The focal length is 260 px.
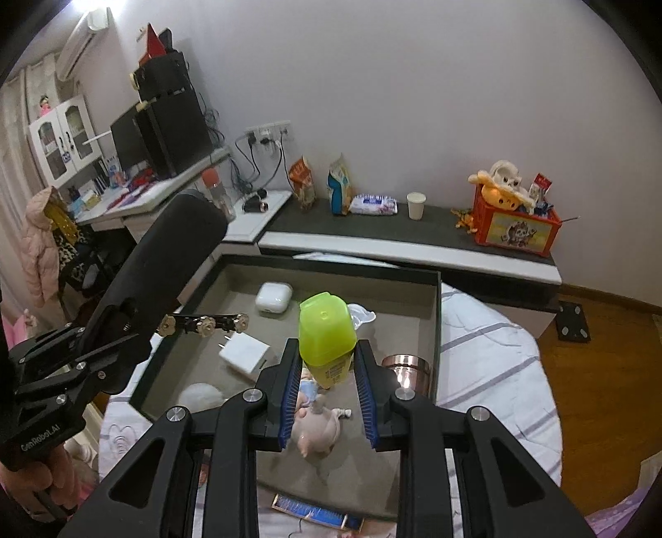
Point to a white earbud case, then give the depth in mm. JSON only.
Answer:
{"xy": [272, 296], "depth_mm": 310}

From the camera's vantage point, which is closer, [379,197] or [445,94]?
[445,94]

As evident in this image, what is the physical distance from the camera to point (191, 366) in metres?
0.276

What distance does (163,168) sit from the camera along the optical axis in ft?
2.849

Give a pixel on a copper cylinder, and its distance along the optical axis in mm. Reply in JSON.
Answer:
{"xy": [407, 373], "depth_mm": 195}

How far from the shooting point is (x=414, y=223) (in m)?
0.930

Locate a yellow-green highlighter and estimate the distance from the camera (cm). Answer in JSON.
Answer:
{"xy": [327, 336], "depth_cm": 10.4}

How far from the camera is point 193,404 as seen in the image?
17.5cm

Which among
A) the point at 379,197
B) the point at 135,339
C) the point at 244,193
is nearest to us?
the point at 135,339

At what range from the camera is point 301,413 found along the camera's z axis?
0.610ft

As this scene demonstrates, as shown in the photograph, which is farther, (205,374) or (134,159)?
(134,159)

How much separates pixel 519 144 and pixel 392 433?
43.65 inches

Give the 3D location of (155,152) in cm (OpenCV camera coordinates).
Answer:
(-73.4, -56.8, 81.1)

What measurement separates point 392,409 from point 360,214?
1008 mm

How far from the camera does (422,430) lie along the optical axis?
6.1 cm

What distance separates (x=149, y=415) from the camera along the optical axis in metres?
0.198

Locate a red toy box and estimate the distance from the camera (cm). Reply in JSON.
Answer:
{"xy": [514, 232], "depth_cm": 70.7}

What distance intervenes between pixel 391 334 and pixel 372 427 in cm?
20.7

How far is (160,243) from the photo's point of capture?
132 mm

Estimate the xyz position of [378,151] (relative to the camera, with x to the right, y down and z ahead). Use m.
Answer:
(0.215, -0.541, 0.928)

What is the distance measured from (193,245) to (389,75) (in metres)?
0.961

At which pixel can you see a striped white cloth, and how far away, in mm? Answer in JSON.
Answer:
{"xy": [489, 343], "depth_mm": 237}

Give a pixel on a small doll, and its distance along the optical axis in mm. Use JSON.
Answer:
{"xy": [317, 425], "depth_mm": 175}
